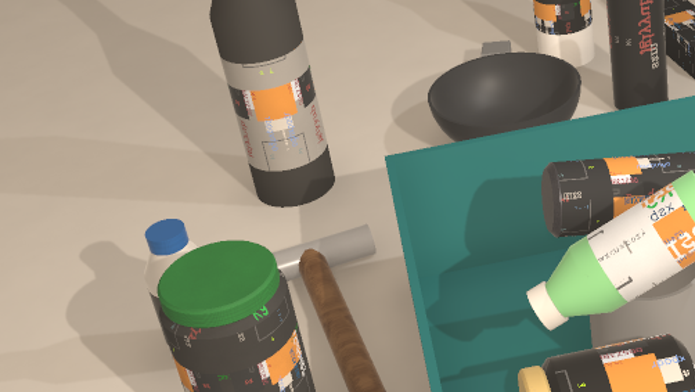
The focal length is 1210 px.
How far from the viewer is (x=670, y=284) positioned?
2.841 feet

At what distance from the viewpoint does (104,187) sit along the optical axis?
1231 millimetres

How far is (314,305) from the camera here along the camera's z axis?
3.191ft

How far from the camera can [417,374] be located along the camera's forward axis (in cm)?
90.5

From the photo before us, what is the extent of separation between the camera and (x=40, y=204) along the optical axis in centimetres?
122.6

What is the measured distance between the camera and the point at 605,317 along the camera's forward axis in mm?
813

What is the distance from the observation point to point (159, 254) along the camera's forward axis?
921 millimetres

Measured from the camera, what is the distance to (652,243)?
0.74m

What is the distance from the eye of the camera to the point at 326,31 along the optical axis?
1454mm
